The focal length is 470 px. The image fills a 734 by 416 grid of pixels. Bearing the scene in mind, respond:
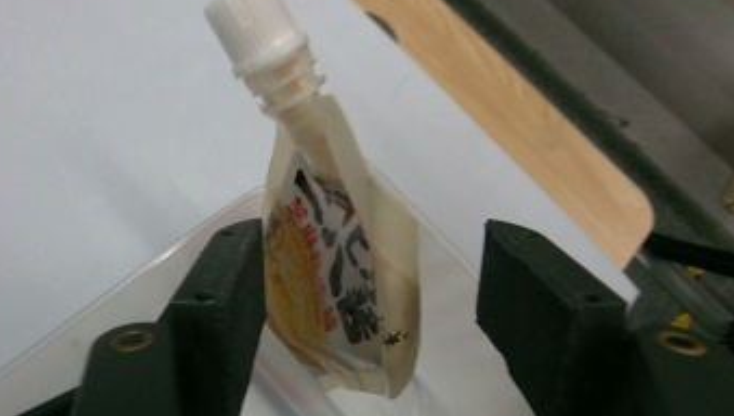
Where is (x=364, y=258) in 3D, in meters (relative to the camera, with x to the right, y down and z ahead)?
(-0.001, 0.014, 0.126)

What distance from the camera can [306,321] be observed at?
158mm

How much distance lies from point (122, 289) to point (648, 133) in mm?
1445

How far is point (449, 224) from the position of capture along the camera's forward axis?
285 millimetres

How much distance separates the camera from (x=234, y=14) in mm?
97

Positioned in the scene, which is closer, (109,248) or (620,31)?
(109,248)

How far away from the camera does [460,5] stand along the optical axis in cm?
132.5

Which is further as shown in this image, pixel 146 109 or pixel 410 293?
pixel 146 109

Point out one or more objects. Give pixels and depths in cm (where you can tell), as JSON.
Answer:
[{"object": "spouted pouch", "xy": [330, 258], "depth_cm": 14.3}, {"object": "clear plastic container", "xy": [143, 276]}]

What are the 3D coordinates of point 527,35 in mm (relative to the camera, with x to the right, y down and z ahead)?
(440, -476, 1352)

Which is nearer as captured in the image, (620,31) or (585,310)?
(585,310)

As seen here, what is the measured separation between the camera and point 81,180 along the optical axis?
229mm

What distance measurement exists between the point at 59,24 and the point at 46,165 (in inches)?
3.62

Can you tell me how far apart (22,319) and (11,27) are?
0.549 feet

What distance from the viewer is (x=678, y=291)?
3.781ft

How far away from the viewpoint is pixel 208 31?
29.0 cm

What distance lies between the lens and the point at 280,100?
4.03 inches

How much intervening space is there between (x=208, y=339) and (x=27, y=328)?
0.184 metres
